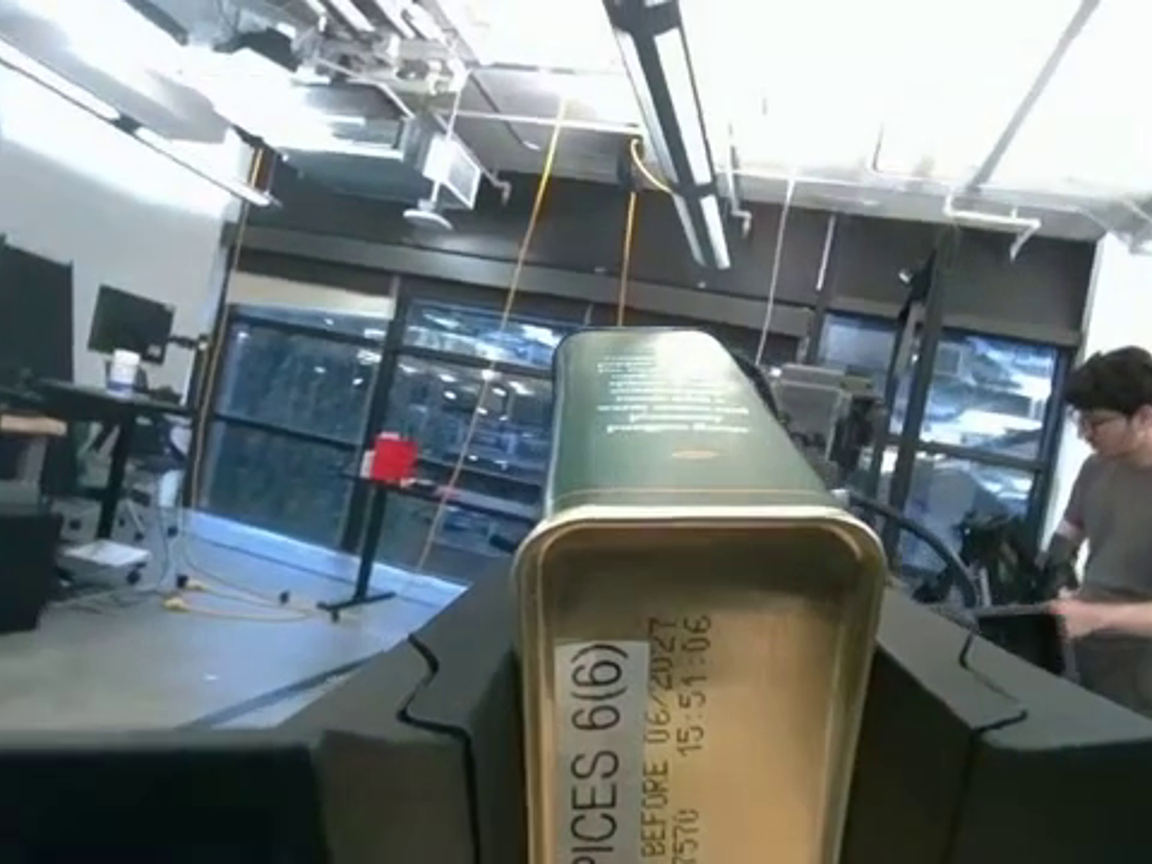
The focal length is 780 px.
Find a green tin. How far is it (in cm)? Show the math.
Position in the image: (673, 519)
Opposite edges: (512, 595), (884, 595)
Size in the image = 884 - 512 = 372 px
Real size ≈ 3.4 cm
Distance from the camera = focal length × real size / size in the image = 780 × 3.4 / 372 = 7.1 cm
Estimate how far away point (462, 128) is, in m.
4.059
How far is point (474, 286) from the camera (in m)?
4.631
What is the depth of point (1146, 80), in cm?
254.5
